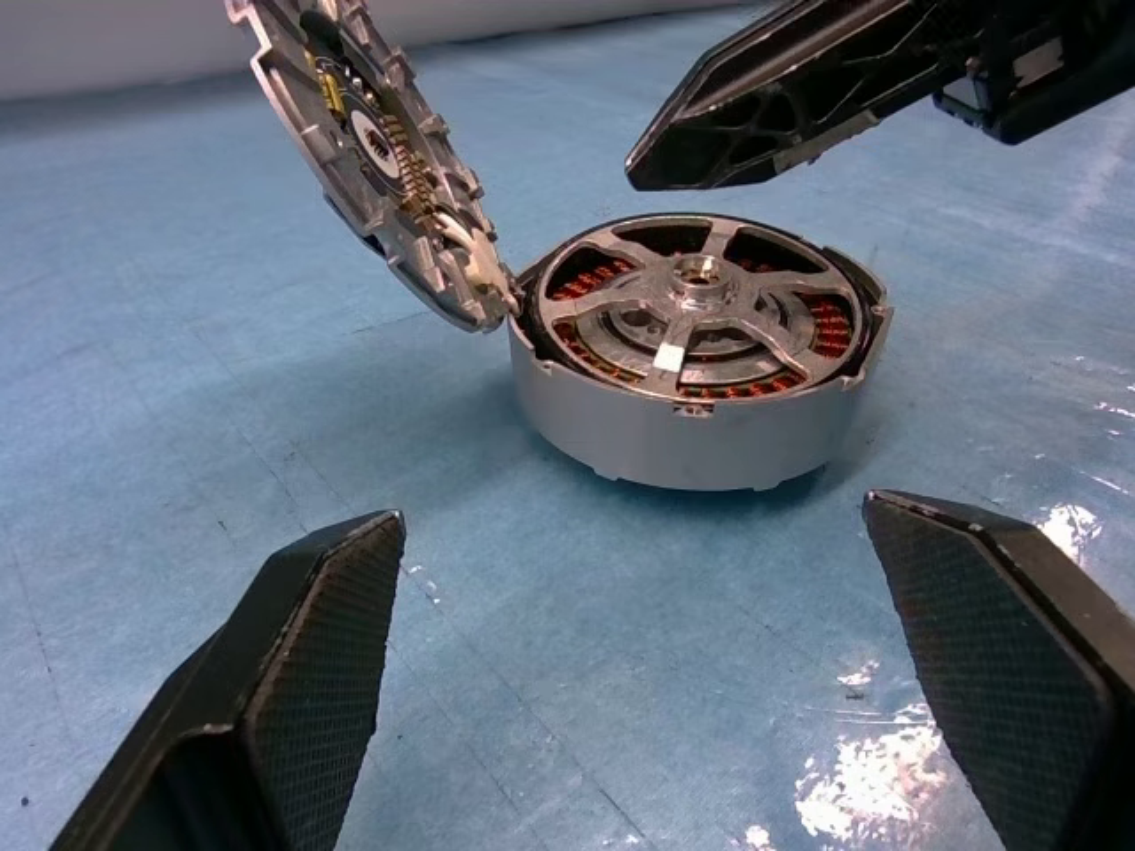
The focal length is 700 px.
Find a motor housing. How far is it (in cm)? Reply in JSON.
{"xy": [692, 435], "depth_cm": 14.6}
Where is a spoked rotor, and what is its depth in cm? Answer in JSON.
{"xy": [701, 320], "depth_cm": 16.4}
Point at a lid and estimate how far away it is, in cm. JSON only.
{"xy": [375, 149], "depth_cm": 14.5}
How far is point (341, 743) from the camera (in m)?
0.079
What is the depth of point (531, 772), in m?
0.119
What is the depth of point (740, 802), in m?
0.115
